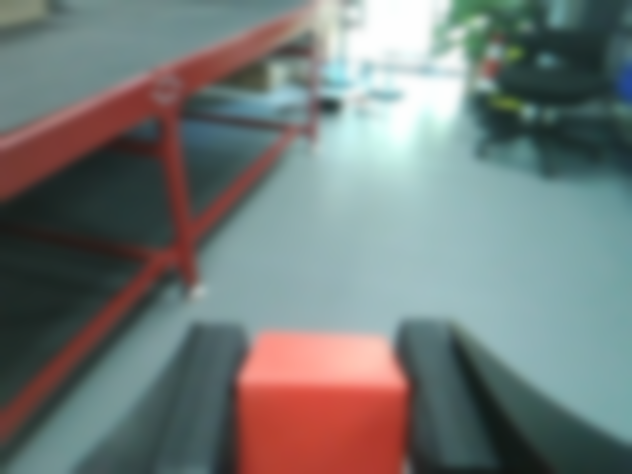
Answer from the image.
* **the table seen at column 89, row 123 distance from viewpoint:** 3.5 ft
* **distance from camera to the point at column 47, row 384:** 4.1 ft
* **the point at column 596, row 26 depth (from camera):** 8.6 ft
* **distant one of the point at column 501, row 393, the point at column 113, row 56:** the point at column 113, row 56
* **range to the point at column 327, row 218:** 7.0 ft
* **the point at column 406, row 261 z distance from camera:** 6.1 ft
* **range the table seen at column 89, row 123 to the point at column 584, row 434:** 3.8 ft
